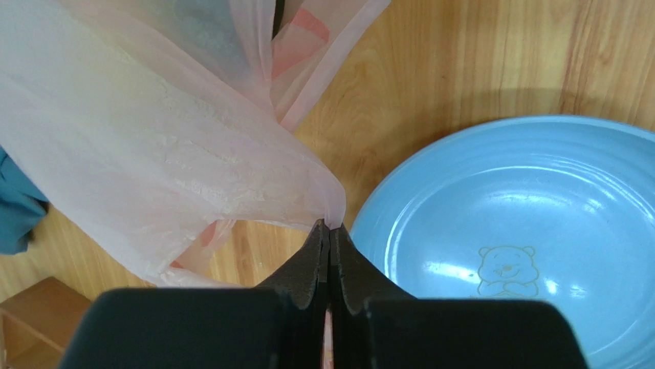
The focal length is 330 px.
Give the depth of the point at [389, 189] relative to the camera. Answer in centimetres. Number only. 18.4
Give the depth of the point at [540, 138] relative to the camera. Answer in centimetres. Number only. 16.0
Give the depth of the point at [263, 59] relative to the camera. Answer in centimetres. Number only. 17.5
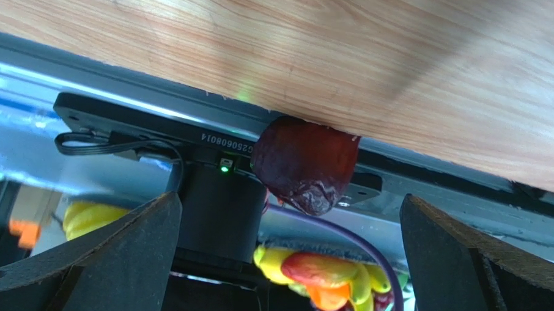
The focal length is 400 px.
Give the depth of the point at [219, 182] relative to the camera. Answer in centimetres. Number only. 23.0
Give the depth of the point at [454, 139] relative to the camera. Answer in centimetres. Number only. 17.9
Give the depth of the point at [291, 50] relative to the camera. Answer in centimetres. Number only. 13.7
